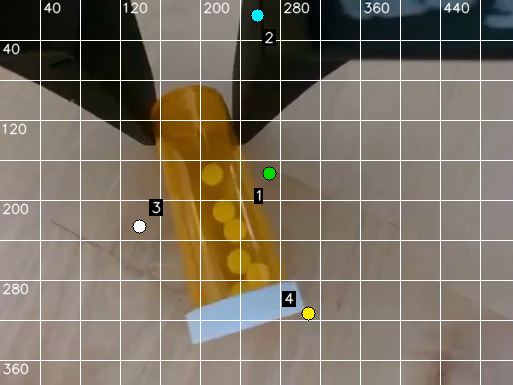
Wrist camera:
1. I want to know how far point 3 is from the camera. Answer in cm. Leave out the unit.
10.1
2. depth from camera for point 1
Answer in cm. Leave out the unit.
10.5
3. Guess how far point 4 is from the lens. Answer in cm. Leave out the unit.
9.3
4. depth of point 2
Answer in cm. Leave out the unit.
6.4
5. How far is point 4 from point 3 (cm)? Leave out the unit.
5.4
